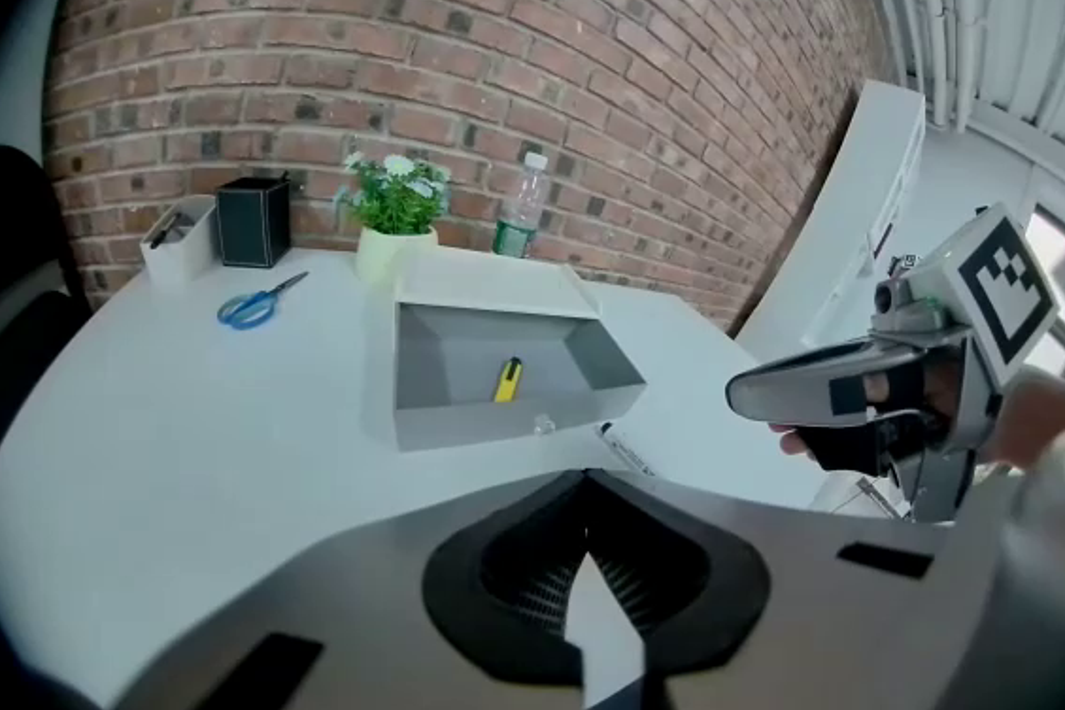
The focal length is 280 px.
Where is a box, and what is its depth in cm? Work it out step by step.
Position in the image: (469, 310)
Opposite edges: (394, 354), (604, 327)
Span in pixels = √((604 − 394)² + (354 − 327)²) = 212 px
True span ≈ 24.8 cm
Distance = focal length × true span / span in pixels = 280 × 24.8 / 212 = 32.8 cm
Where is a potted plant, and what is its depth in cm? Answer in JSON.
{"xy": [397, 197], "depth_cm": 32.8}
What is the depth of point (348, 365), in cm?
24.3
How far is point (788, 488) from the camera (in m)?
0.299
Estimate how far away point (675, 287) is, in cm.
90.6
